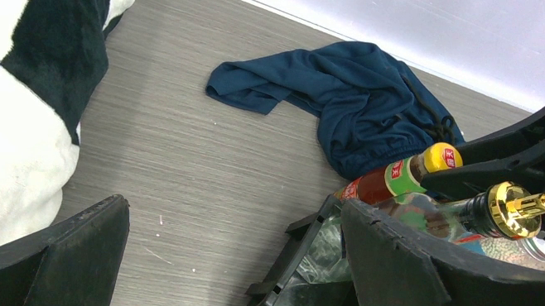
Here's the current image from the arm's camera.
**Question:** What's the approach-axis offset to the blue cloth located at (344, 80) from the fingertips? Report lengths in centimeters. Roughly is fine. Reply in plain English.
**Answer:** 34 cm or so.

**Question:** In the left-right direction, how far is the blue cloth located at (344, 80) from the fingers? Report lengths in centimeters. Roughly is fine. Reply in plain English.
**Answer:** 15 cm right.

